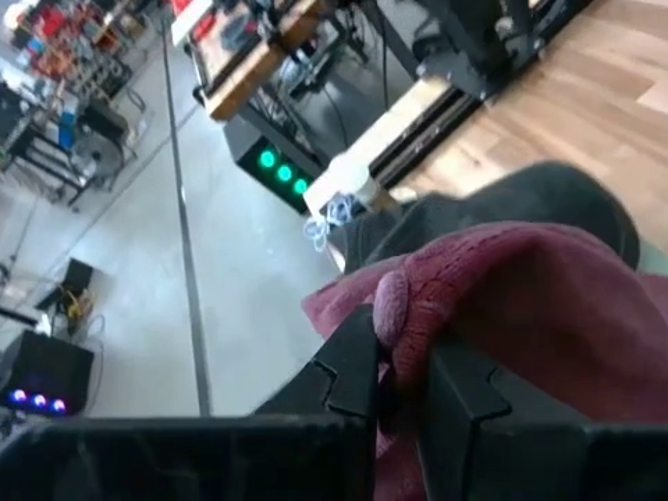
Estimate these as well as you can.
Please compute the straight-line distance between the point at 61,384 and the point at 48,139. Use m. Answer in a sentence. As the crow flies, the point at 61,384 to the point at 48,139 is 3.4 meters.
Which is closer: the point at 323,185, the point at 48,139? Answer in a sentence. Depth-wise, of the point at 323,185 and the point at 48,139, the nearer is the point at 323,185.
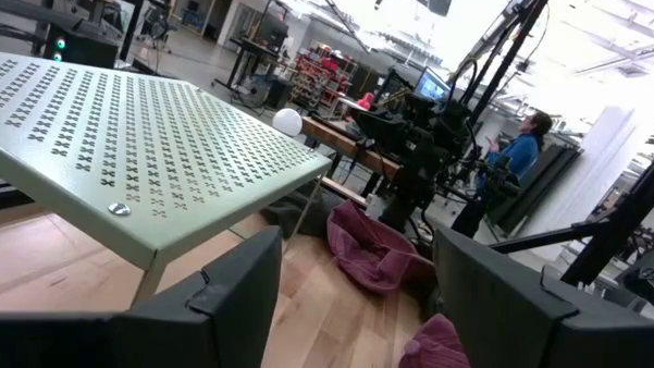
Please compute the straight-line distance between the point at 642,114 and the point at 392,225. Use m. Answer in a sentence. As the crow flies, the point at 642,114 to the point at 392,225 is 4.0 meters.
